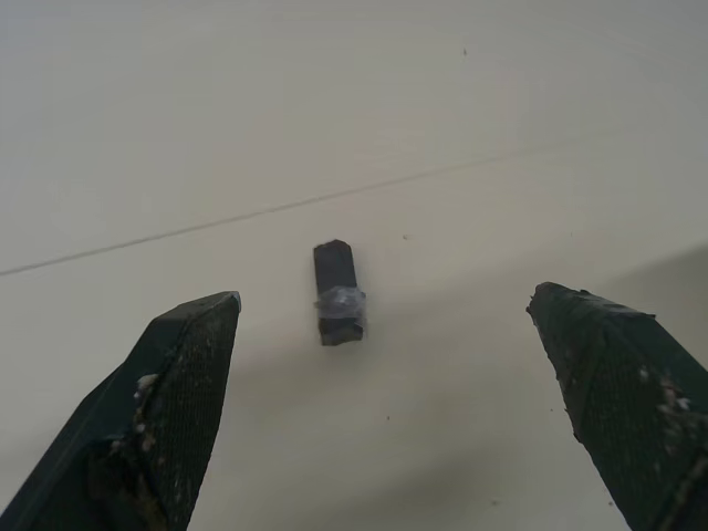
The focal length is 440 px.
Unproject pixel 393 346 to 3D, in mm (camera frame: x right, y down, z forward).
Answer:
(14, 27, 150)

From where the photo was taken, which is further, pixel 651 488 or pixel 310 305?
pixel 310 305

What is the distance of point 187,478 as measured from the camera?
7.0 centimetres

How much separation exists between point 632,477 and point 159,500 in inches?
2.84

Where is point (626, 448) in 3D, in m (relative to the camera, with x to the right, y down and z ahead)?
(0.043, 0.029, 0.068)

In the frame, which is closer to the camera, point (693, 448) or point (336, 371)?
point (693, 448)

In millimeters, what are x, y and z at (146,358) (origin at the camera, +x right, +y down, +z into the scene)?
(-32, 14, 67)

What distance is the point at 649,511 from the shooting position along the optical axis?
6.5cm

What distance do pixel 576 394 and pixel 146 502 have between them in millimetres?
76

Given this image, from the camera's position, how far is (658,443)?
63 millimetres

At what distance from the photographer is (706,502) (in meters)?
0.057

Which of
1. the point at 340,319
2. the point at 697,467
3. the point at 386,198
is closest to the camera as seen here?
the point at 697,467

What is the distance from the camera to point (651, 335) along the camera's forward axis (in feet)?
0.233

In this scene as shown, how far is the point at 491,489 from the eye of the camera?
0.100 metres

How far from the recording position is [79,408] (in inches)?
2.42

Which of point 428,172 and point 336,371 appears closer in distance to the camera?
point 336,371

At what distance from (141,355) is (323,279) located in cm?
8.4

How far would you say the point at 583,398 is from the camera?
0.262ft

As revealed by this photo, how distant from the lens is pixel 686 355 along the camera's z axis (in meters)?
0.067

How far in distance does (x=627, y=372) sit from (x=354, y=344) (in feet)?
0.308

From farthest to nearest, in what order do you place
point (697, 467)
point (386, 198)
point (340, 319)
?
point (386, 198) > point (340, 319) > point (697, 467)

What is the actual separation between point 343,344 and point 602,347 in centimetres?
8.9
